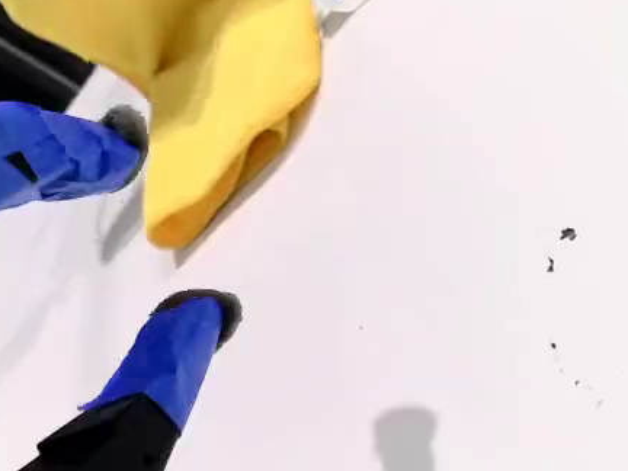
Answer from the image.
Q1. What distance separates point (51,422) from the camera in millimetres? Leave out the unit.
A1. 313

Q2. Let me know the depth of point (26,310). Give it in millimetres. Leave out the unit.
A2. 410

Q3. Could you check if point (478,401) is closer to the camera than 120 mm?
A3. no

Q4. What's the camera depth reading for point (570,71) in millimetres? Leave out the unit.
A4. 170

Q5. Depth of point (352,13) from the viewer in millimetres? Leave out the unit.
A5. 264

Q6. Point (87,383) is how far from the camera in millimetres? Leave out the unit.
A6. 301

Q7. How far is point (53,362) from me, looking through this camera in millimetres? Leave out the unit.
A7. 343

Q8. What's the as-the-crow-flies distance from point (53,362) to point (51,422) in millimetres? Leave out the unit.
A8. 40

